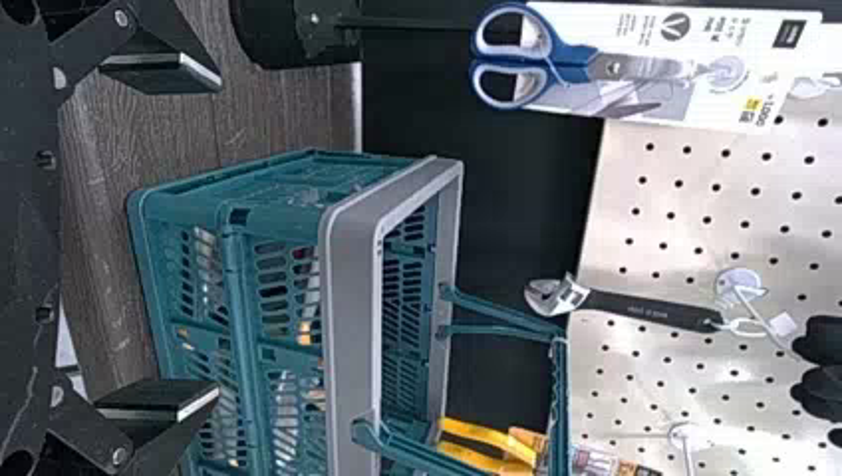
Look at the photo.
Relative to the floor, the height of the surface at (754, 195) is 402 millimetres.
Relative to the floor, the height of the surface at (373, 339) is 153 millimetres.
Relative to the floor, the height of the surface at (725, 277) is 399 millimetres.
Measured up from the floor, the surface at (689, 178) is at 349 millimetres.
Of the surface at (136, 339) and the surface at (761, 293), the surface at (136, 339) is lower.
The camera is 224 millimetres above the floor.
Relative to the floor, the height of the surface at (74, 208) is 0 millimetres.
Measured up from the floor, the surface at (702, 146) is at 352 millimetres.
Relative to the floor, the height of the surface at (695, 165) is 351 millimetres.
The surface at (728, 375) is 430 millimetres above the floor.
